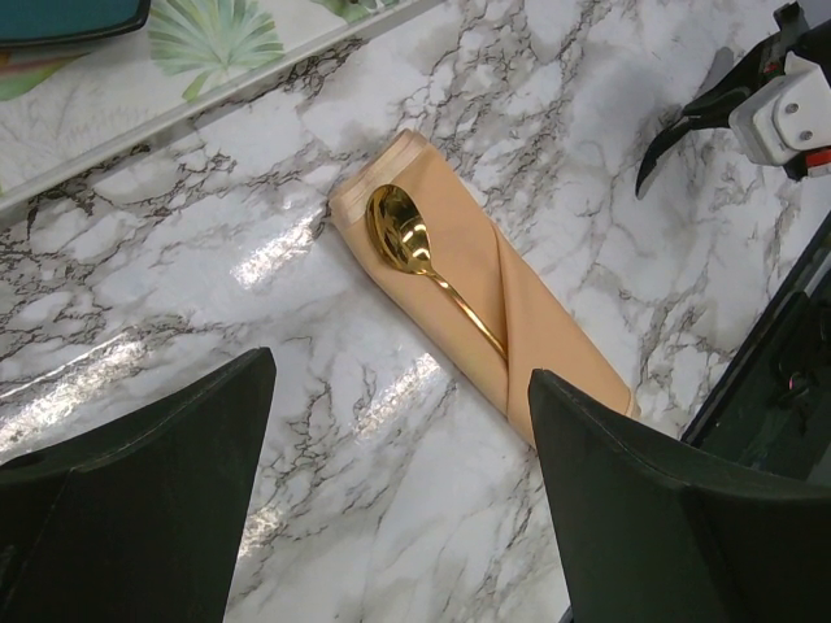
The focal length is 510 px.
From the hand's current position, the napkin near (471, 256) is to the right.
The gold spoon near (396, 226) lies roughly 153 mm from the fingertips.
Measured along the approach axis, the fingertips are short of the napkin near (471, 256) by 152 mm.
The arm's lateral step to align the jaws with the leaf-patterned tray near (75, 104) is 155 mm left.
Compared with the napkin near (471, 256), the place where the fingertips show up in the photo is lower.
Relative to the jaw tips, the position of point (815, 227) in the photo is higher.
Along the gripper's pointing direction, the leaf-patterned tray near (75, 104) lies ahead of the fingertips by 147 mm.
